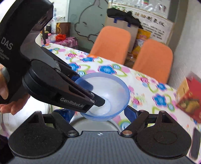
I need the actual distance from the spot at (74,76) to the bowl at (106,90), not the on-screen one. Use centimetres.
6.6
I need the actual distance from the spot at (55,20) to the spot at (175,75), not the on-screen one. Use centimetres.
240.9
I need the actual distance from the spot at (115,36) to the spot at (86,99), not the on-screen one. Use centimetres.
89.8
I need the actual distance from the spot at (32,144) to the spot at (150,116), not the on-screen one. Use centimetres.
10.5
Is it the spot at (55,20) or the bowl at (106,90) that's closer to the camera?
bowl at (106,90)
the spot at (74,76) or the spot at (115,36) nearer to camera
spot at (74,76)
